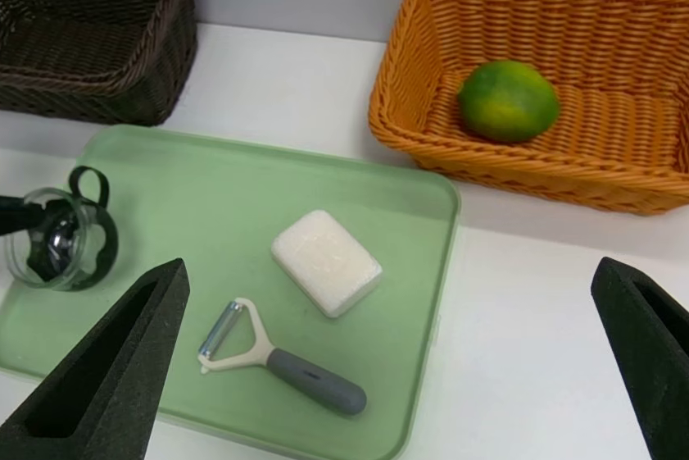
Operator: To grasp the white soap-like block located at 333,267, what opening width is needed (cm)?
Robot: Roughly 6.1 centimeters.
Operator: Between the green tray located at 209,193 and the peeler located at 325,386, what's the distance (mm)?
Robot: Roughly 231 millimeters.
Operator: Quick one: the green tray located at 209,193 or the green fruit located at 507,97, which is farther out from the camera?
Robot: The green tray.
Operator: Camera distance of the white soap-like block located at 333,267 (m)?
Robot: Roughly 0.440 meters.
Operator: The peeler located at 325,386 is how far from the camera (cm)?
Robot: Roughly 40.5 centimeters.
